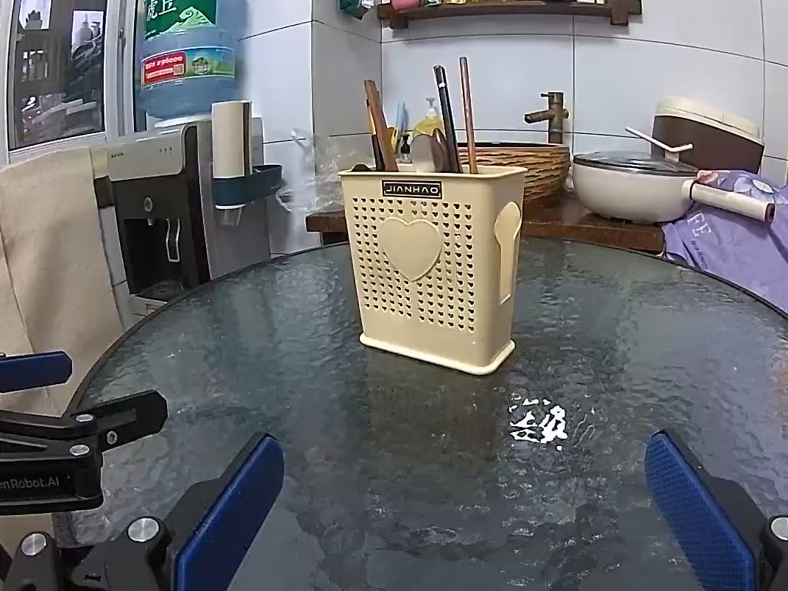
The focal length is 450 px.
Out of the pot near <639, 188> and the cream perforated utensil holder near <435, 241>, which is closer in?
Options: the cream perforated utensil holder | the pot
the cream perforated utensil holder
